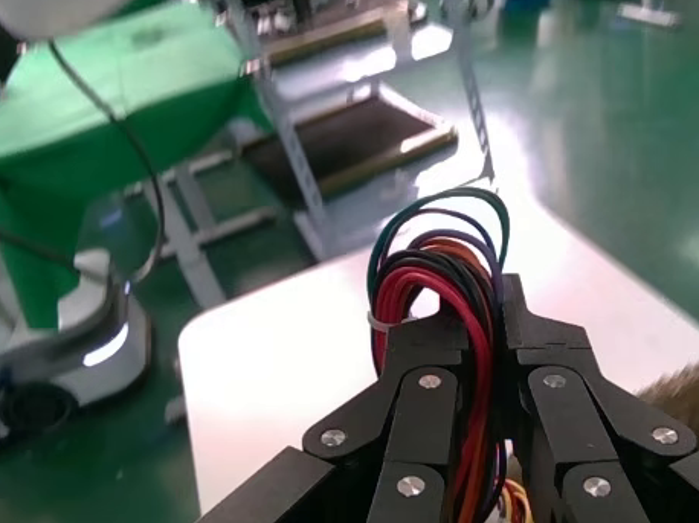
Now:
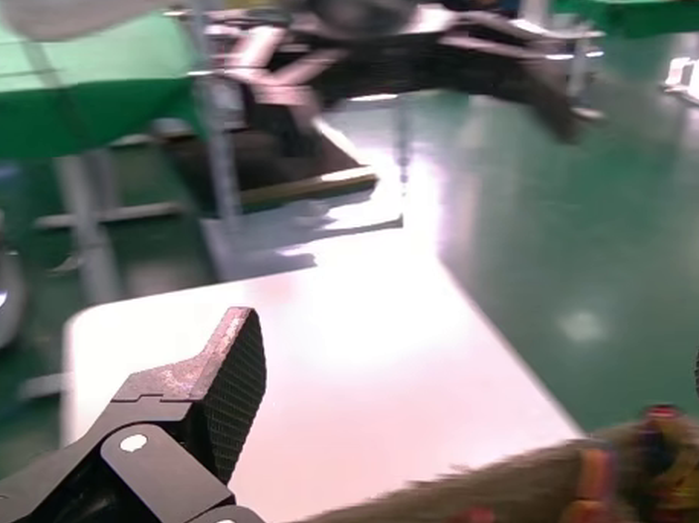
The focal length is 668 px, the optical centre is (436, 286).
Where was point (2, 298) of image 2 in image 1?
[126, 329]
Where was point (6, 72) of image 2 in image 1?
[74, 116]
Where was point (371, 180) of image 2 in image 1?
[449, 139]
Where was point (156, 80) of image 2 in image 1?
[212, 86]
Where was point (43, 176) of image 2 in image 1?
[143, 214]
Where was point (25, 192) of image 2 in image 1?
[133, 233]
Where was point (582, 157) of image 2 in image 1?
[668, 68]
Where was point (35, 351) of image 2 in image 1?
[171, 374]
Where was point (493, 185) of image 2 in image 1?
[577, 119]
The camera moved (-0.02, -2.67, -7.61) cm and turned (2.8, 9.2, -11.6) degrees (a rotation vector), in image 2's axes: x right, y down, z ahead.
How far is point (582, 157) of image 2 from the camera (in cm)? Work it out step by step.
In image 1: (668, 68)
Lens distortion: small
With the camera's turn undone = (668, 68) rotated by (-2.8, -9.2, 11.6) degrees = (585, 150)
Disparity in y = 150 − 157 = -7 px, too small to triangulate
Depth ≈ 325.0 cm
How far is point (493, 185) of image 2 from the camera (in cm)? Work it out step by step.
In image 1: (577, 119)
Lens distortion: small
With the camera's turn undone = (577, 119) rotated by (-2.8, -9.2, 11.6) degrees = (494, 177)
Disparity in y = 177 − 185 = -8 px, too small to triangulate
Depth ≈ 297.9 cm
